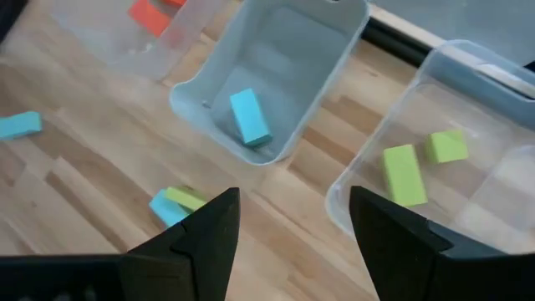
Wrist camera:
the red block located at [144, 12] distance from fingertips:
0.375 metres.
the green block located at [399, 161] left/right of gripper:
Right.
depth of the light blue block located at [252, 122]:
0.315 metres.
sideways alignment to the light blue block located at [252, 122]:
0.035 metres left.
